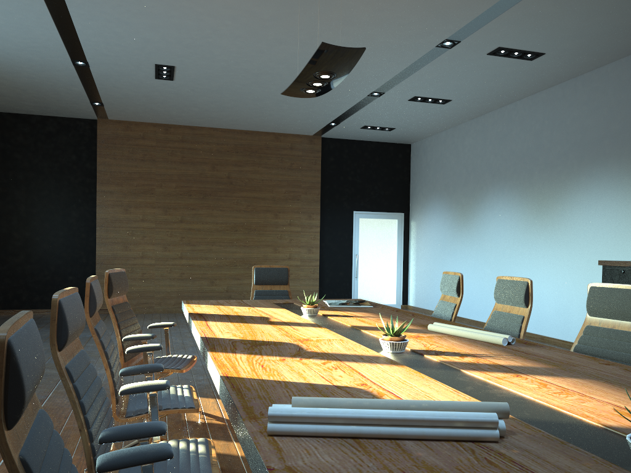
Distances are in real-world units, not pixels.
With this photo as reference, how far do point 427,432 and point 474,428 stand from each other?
13cm

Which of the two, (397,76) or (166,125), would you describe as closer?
(397,76)

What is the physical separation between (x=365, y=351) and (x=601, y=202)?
564cm

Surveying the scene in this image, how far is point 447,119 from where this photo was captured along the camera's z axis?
9946mm

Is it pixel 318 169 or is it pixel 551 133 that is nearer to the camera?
pixel 551 133

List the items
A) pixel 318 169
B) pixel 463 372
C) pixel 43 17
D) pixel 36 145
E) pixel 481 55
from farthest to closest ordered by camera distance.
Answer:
pixel 318 169, pixel 36 145, pixel 481 55, pixel 43 17, pixel 463 372

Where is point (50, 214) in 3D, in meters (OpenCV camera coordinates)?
(-4.95, -0.88, 10.21)

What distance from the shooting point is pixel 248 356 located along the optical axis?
2.48 meters

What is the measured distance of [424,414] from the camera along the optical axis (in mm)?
1429

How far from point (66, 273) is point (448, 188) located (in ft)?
24.6

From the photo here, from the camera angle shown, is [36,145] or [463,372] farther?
[36,145]

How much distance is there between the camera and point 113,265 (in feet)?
34.3

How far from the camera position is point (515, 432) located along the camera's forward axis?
1495 millimetres

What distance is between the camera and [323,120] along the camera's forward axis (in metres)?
10.2

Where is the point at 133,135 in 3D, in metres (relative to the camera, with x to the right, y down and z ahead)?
(-3.50, -2.42, 10.50)

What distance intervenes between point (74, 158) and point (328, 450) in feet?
34.0

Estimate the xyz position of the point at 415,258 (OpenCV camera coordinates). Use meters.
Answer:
(2.19, -0.06, 12.00)

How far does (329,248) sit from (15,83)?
6443 millimetres

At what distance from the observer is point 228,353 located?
256cm

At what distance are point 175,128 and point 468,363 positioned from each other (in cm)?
948

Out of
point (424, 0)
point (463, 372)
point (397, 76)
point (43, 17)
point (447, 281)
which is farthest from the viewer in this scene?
point (397, 76)

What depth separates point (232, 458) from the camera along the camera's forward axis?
3351 millimetres

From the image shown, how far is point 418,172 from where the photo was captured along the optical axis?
39.1ft
